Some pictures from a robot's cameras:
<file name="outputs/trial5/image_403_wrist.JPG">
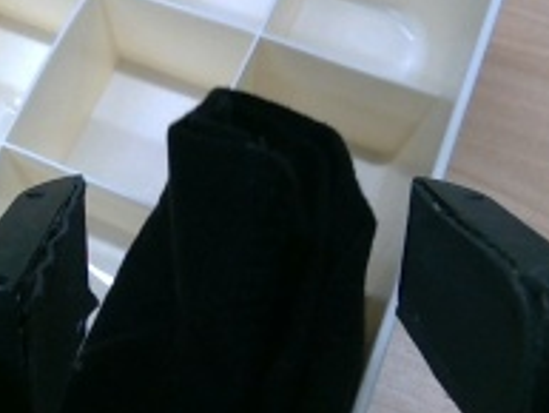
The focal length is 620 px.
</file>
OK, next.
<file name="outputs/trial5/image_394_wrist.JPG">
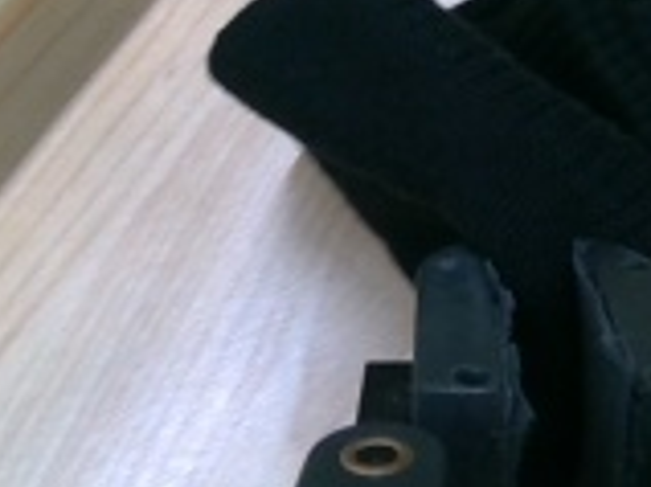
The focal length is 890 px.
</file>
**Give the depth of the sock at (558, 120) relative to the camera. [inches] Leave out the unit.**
3.9

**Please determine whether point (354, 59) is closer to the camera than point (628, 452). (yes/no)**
no

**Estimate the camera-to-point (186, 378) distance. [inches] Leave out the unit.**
6.6

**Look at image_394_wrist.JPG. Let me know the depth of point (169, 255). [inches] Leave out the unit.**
6.8

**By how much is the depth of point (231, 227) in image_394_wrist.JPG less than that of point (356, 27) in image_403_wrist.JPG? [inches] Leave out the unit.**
2.8

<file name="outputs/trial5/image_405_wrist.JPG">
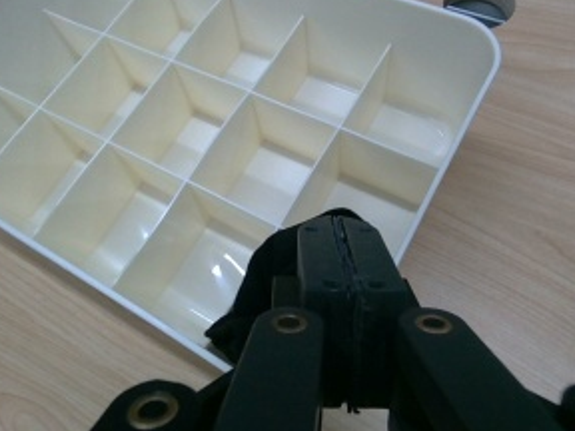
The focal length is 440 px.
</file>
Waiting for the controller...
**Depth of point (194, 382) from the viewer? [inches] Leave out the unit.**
9.2

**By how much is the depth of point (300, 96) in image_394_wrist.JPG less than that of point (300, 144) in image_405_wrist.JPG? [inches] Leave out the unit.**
6.1

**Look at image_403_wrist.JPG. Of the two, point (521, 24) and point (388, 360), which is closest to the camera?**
point (388, 360)

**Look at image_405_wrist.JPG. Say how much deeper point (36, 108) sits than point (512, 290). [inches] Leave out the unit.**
1.4

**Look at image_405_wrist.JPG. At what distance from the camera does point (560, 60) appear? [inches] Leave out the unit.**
11.1

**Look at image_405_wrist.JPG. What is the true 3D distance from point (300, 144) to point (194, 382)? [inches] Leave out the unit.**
5.8

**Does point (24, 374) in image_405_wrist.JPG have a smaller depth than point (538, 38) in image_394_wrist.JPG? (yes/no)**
no

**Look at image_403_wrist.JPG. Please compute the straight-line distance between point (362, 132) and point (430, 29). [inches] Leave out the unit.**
2.1

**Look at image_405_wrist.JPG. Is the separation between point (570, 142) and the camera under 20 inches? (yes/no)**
yes

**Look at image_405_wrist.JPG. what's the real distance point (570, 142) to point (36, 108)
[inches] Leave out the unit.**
12.7

